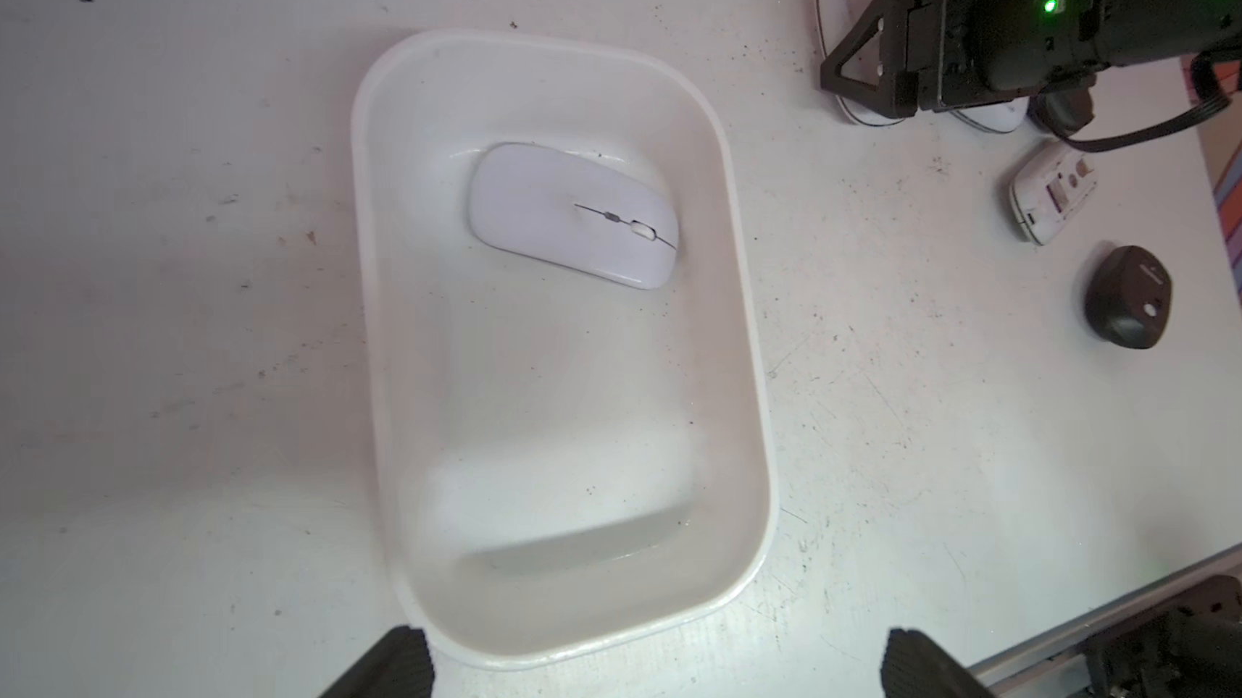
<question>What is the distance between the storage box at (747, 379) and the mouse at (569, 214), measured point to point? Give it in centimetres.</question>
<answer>about 11.9cm</answer>
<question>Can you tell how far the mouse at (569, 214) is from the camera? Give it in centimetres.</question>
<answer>about 24.8cm</answer>
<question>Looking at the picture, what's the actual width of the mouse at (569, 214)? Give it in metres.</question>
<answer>about 0.056m</answer>
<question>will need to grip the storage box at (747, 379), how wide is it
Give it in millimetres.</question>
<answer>about 160mm</answer>
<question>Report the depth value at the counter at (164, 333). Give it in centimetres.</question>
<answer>about 21.0cm</answer>
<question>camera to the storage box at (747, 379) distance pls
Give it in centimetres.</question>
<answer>about 23.5cm</answer>
